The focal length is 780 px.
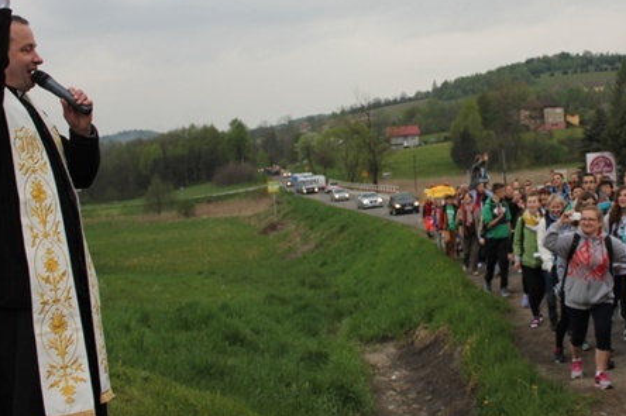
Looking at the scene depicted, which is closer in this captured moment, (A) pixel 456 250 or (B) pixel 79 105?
(B) pixel 79 105

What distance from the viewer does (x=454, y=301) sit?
1247 centimetres

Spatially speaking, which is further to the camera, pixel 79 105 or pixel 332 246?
pixel 332 246

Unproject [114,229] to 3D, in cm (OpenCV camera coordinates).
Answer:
(-1570, 163, 6387)

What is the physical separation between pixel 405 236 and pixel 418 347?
1317 centimetres

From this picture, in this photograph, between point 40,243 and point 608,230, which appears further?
point 608,230

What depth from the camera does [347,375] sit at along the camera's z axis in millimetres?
9966

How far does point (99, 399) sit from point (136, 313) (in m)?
9.07

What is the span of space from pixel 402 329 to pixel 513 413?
240 inches

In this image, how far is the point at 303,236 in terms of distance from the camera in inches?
1550

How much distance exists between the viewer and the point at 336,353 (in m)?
11.8

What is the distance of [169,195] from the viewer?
78288mm

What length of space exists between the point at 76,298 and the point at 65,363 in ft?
0.84

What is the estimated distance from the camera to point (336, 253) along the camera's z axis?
2891 cm

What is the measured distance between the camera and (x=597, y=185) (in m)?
12.4

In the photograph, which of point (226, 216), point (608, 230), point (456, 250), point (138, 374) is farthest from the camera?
point (226, 216)

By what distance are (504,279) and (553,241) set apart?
589 cm

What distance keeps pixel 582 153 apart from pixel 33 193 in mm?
66112

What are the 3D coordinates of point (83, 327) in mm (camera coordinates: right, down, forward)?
(-919, 480, 3266)

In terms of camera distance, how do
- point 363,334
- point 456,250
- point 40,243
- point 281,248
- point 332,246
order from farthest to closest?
point 281,248
point 332,246
point 456,250
point 363,334
point 40,243

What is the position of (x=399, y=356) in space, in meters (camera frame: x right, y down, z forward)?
(1.36, 2.31, 12.22)

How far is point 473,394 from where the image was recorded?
8.73 metres

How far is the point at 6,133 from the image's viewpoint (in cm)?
312
